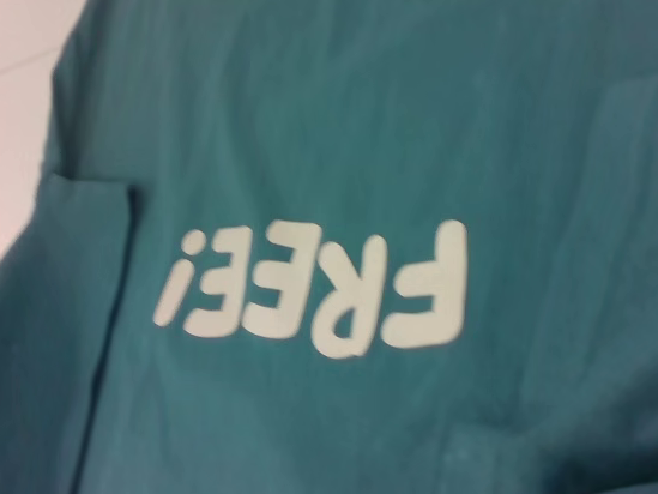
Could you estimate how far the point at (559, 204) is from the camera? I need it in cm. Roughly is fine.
25 centimeters.
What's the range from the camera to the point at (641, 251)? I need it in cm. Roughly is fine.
22 centimeters.
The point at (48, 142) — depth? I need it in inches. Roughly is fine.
19 inches.
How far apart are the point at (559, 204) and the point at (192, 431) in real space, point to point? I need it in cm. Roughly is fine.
19 centimeters.
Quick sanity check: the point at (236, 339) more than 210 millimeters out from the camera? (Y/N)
Y.
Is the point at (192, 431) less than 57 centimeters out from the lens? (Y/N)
Y.
